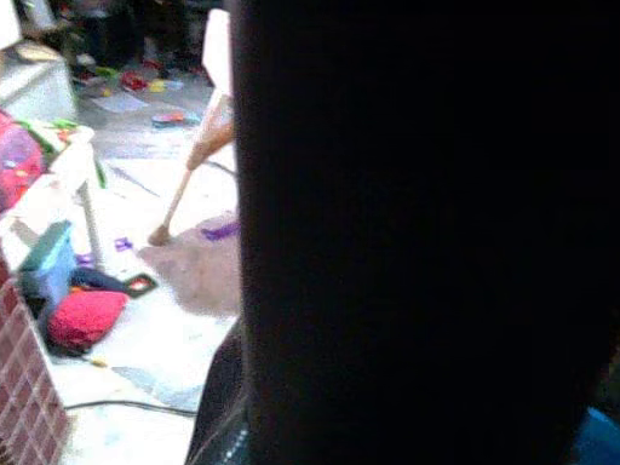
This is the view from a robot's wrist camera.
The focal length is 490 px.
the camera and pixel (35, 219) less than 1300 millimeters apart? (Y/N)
Y
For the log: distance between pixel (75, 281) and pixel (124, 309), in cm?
About 14.5 centimeters
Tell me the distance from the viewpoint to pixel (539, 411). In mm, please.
About 64 millimeters
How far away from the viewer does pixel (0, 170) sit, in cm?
About 81.8 centimeters
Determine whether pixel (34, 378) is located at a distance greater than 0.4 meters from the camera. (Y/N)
Y
